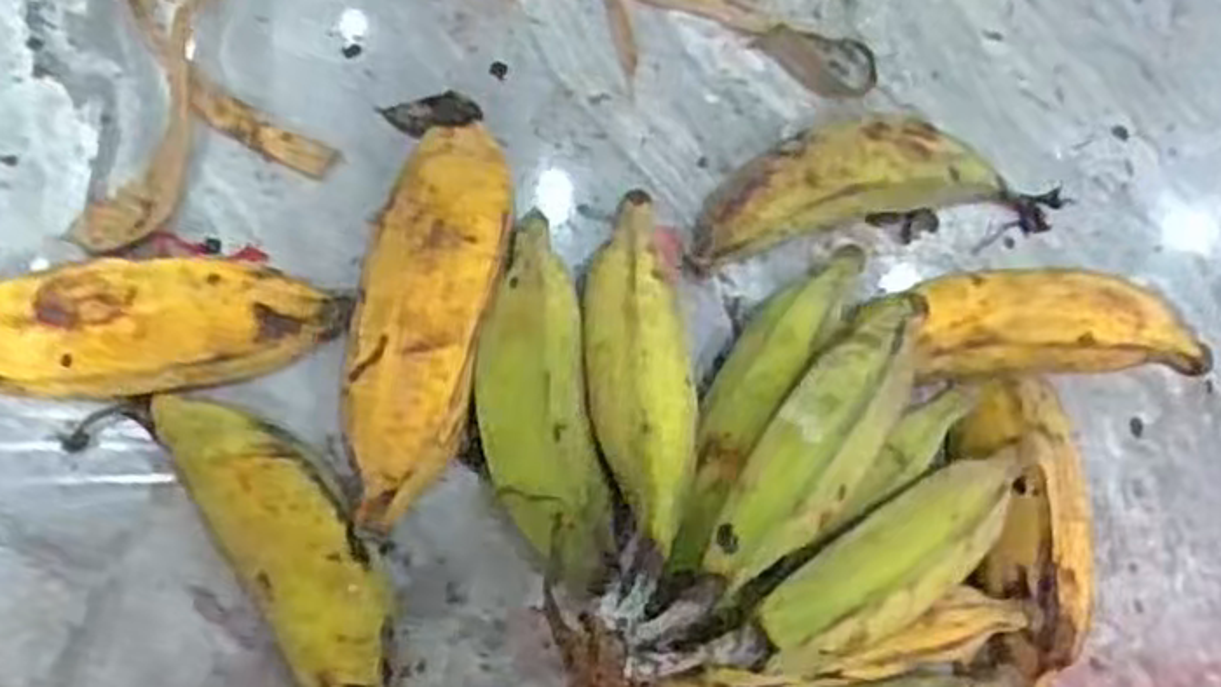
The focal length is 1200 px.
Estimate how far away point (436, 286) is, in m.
0.34
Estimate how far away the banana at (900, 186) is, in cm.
38.4
